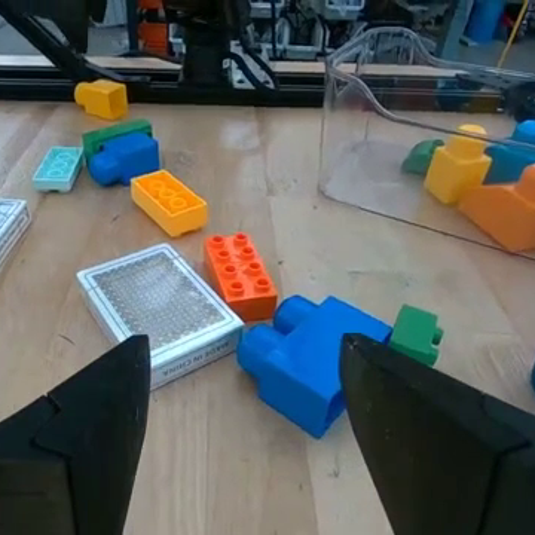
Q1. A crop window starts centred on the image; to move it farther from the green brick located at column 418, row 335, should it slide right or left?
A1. Left.

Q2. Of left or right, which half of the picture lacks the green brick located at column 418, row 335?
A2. Left.

